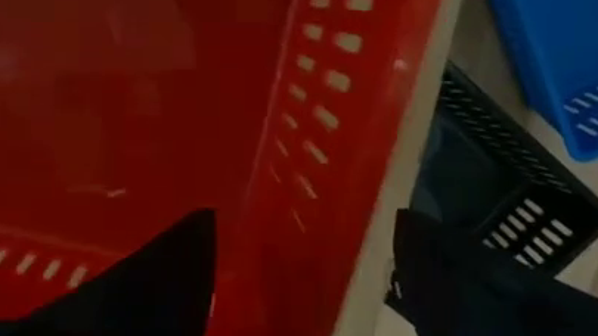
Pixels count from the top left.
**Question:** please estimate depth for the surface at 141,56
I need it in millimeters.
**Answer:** roughly 168 millimeters

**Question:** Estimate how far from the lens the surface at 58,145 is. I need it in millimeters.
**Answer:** roughly 173 millimeters

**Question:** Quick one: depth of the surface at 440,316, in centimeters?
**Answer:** roughly 8.7 centimeters

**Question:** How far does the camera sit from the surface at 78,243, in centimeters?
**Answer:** roughly 18.2 centimeters

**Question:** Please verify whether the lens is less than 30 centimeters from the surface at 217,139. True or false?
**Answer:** true

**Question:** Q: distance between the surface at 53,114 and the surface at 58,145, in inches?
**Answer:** roughly 0.5 inches

